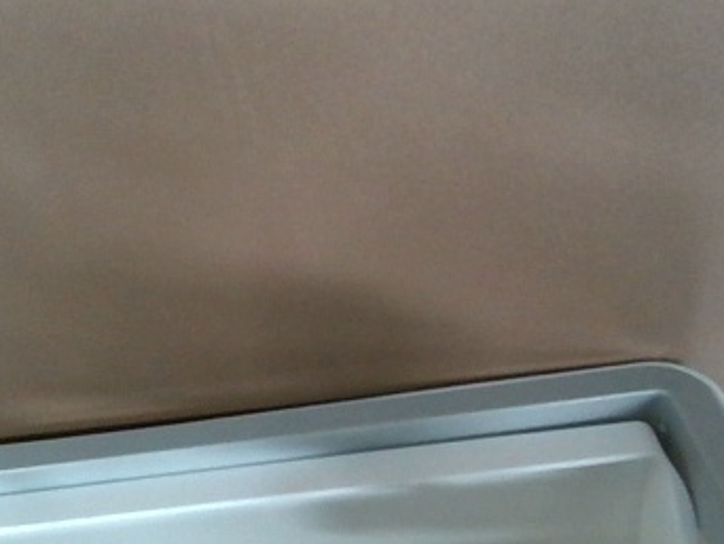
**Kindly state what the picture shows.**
The picture shows the edge of a smooth, pale grey object with a raised rim against a plain brown surface.

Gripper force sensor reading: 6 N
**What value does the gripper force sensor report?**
6 N

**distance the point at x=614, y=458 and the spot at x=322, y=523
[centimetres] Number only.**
7.3

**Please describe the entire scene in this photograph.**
A plain brown surface with soft, blurry shadows fills the upper part of the view. Along the bottom is a smooth, pale grey object with a raised rim and a rounded corner at the right. The image is somewhat blurred, and no other distinct objects are apparent.

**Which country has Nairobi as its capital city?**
Nairobi is the capital city of Kenya.

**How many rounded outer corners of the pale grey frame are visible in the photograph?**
One rounded outer corner of the frame is visible.

